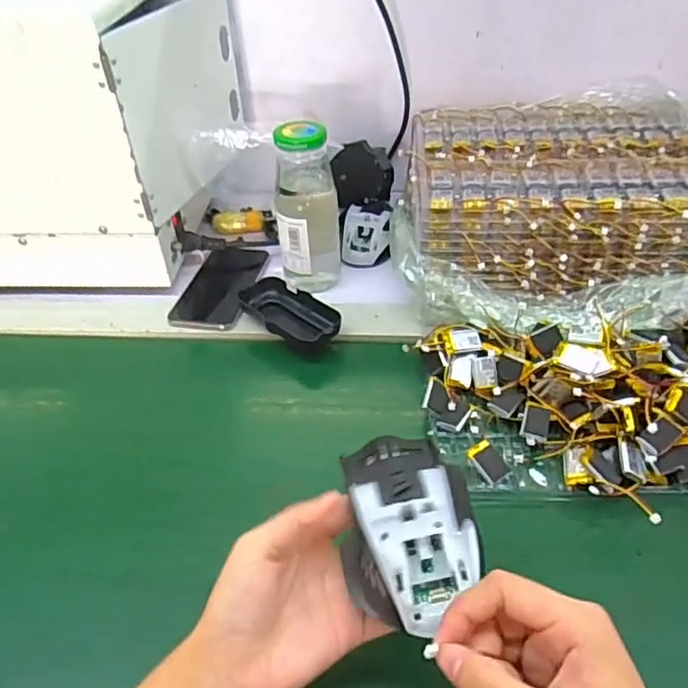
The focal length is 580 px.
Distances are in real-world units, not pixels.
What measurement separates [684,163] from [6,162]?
0.641 m

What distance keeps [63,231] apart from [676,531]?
596mm

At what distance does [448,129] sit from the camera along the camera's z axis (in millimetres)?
663

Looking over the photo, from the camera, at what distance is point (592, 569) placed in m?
0.395

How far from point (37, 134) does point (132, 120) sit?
0.091 meters

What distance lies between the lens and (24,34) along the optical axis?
46.3 cm

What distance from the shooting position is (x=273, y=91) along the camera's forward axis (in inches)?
27.82

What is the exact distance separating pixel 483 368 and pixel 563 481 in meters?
0.112

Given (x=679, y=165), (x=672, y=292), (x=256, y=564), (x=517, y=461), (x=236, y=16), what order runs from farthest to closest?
(x=236, y=16) → (x=679, y=165) → (x=672, y=292) → (x=517, y=461) → (x=256, y=564)

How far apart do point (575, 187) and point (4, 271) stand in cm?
59.0

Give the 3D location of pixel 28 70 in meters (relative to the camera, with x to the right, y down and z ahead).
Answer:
(-0.261, -0.227, 0.482)

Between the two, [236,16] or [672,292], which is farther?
[236,16]

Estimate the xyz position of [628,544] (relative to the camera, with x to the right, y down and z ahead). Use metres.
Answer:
(0.196, 0.138, 0.400)

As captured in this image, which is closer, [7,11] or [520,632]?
[520,632]

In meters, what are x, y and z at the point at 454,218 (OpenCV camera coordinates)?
(0.098, -0.111, 0.514)

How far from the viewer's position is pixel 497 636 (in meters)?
0.266

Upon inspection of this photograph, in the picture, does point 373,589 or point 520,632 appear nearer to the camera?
point 520,632

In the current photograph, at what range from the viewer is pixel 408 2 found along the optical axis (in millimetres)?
643

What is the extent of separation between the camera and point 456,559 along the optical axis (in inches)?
11.43

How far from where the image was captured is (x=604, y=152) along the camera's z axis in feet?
1.932

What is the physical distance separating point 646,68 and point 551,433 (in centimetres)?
46.7

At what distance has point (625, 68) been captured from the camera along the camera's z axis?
664 millimetres

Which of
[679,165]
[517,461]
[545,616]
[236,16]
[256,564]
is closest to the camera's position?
[545,616]
